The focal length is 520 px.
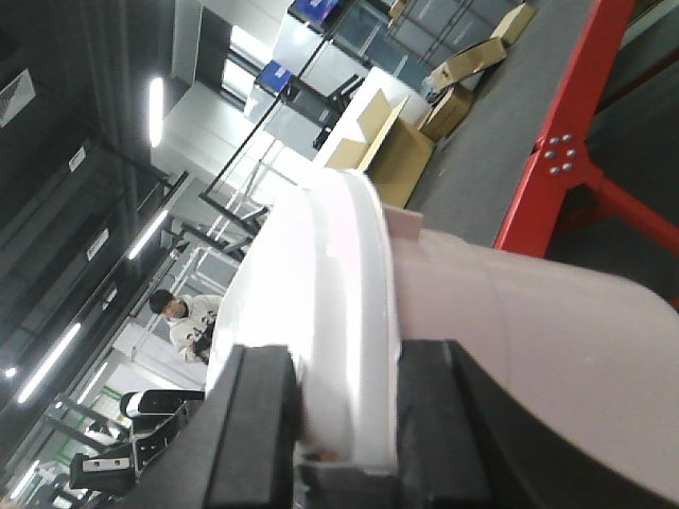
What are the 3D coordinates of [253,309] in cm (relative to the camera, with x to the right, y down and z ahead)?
(-2.9, 2.4, 17.6)

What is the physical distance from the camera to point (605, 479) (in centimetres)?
6.9

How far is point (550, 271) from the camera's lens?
0.573 ft

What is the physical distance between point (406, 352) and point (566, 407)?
0.07 m

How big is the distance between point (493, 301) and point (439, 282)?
18 mm

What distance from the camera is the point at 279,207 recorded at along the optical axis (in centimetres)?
19.3

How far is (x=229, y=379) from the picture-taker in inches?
3.82

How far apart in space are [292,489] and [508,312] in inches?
3.49

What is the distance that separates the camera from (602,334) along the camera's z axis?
15.9 cm

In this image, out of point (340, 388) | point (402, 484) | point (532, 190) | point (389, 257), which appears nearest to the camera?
point (402, 484)

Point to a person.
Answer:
(187, 317)

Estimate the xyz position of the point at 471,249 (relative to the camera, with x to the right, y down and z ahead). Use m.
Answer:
(0.043, 0.004, 0.171)

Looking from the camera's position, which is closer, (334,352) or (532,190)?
(334,352)

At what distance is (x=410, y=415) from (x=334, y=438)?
0.086 ft

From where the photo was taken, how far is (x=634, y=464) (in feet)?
0.48

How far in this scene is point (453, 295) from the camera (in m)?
0.14

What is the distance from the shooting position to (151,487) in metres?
0.07

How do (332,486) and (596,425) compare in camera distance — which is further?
(596,425)
